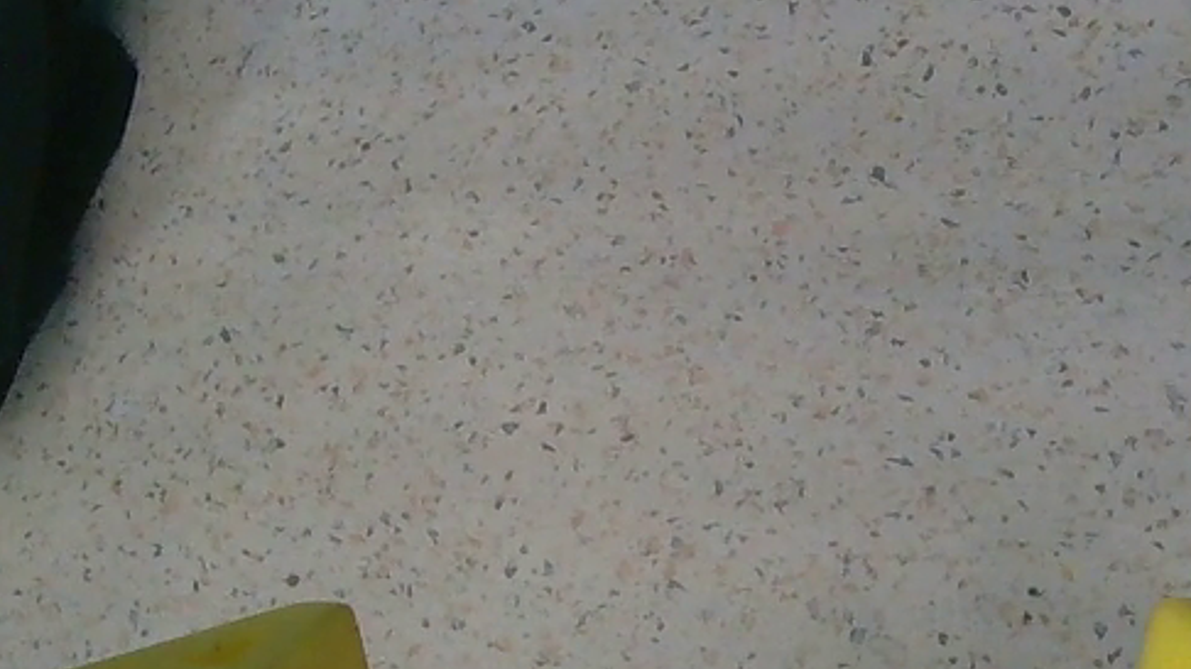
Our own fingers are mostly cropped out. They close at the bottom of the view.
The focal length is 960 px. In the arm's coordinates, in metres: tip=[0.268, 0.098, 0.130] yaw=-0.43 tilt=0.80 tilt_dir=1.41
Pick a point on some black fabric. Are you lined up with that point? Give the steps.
Black fabric: pixel (37, 74)
Spot straight below the gripper: (900, 622)
Gap right in the image ≈ -0.236 m
Gap up in the image ≈ 0.150 m
Image right, in the arm's axes = (cos(yaw), sin(yaw)) = (cos(-0.43), sin(-0.43)) = (0.909, -0.417)
Image up, in the arm's axes = (-sin(yaw), cos(yaw)) = (0.417, 0.909)
Move = gap right × image right + gap up × image up = -0.236 × (0.909, -0.417) + 0.150 × (0.417, 0.909) = (-0.152, 0.235) m
New position = tip + move = (0.268, 0.098) + (-0.152, 0.235) = (0.116, 0.333) m
Distance to move = √((-0.152)² + 0.235²) = 0.280 m
Lined up (within 0.02 m)? 0.280 ≥ 0.02, so no
